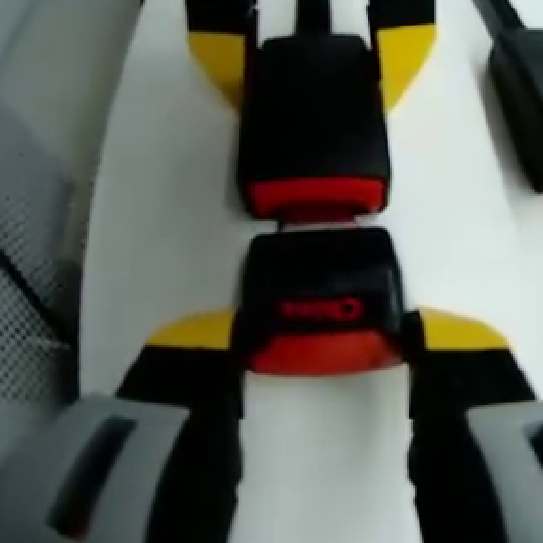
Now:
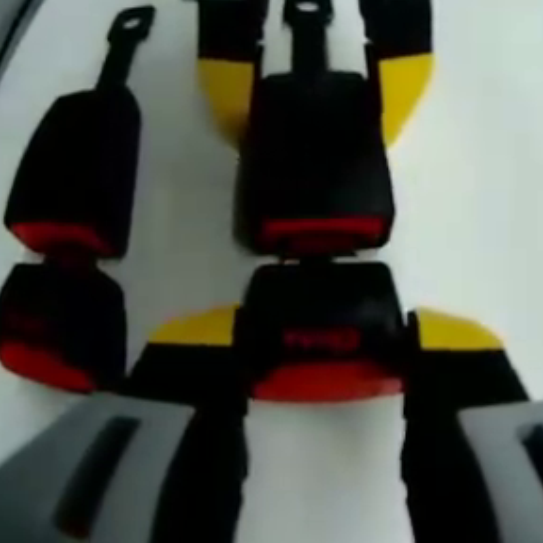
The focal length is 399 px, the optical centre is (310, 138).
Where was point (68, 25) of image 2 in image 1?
out of view
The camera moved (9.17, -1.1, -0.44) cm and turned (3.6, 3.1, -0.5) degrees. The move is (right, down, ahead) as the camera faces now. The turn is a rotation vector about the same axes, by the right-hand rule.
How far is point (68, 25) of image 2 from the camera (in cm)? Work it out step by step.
Same point in image 1: out of view, so can't triangulate
Estimated depth ≈ 23.2 cm
